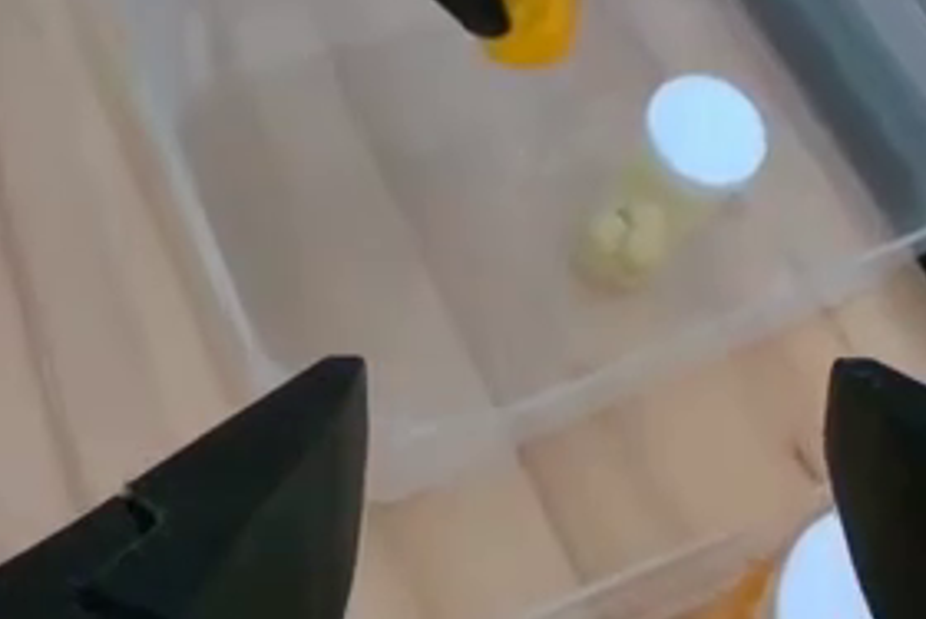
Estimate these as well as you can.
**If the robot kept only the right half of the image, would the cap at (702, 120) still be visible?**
yes

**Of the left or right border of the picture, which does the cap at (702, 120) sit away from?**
left

